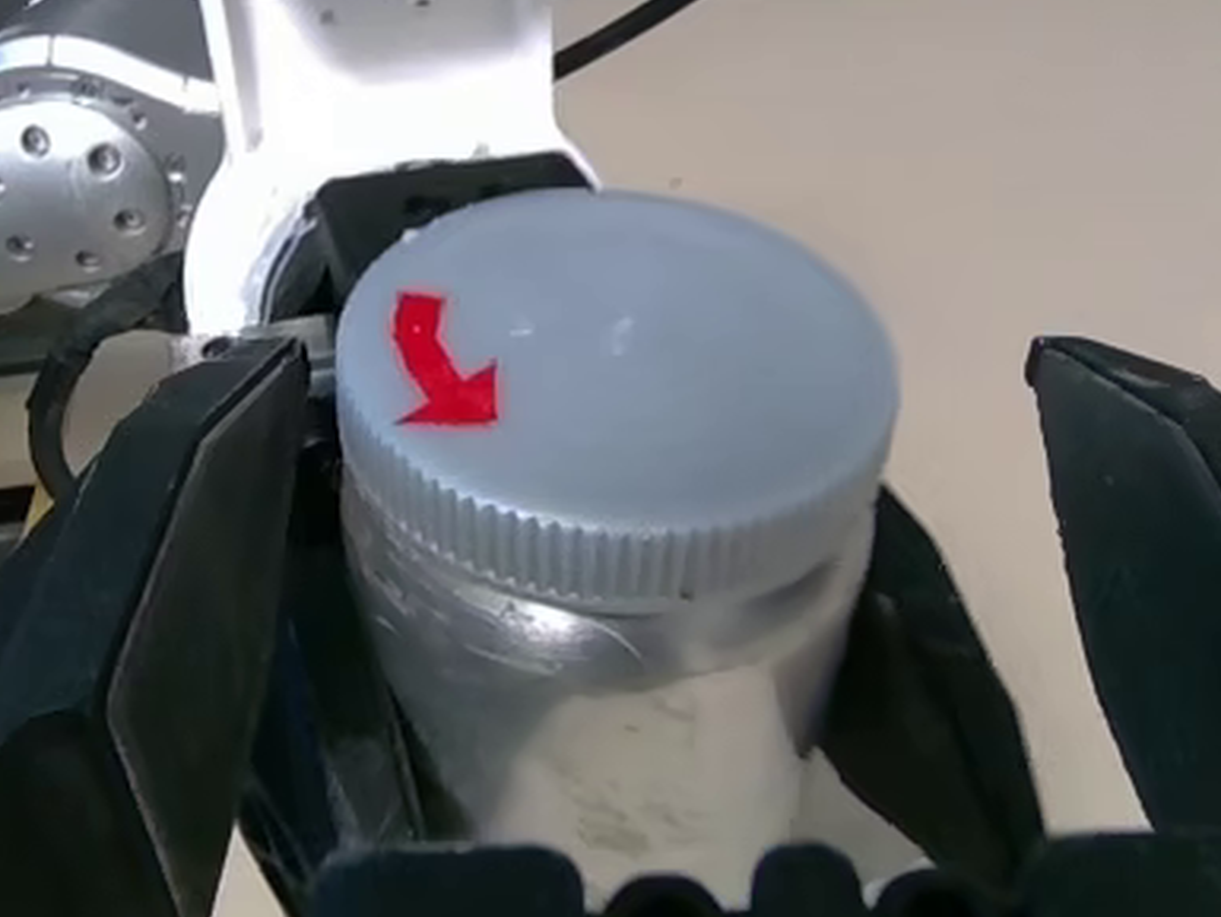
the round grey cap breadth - 5.0 cm.
